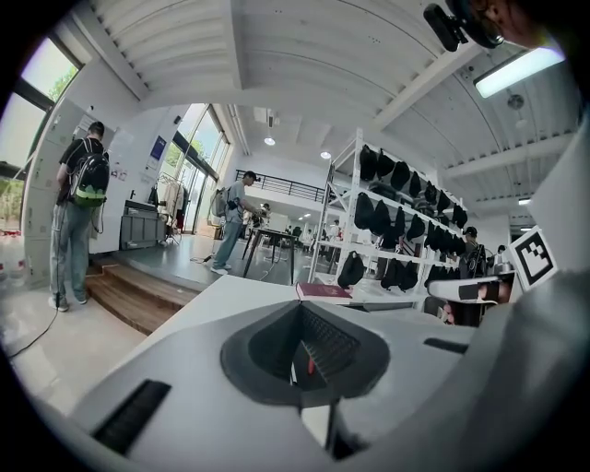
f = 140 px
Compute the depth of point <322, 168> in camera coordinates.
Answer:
6.18 m
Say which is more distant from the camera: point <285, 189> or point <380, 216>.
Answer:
point <285, 189>
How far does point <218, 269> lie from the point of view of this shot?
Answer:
1.77 m
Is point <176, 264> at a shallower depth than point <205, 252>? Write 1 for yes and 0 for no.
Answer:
1
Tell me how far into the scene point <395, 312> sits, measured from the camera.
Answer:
1.55 m
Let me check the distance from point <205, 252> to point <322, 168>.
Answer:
5.87 m
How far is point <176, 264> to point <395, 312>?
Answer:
3.18 m
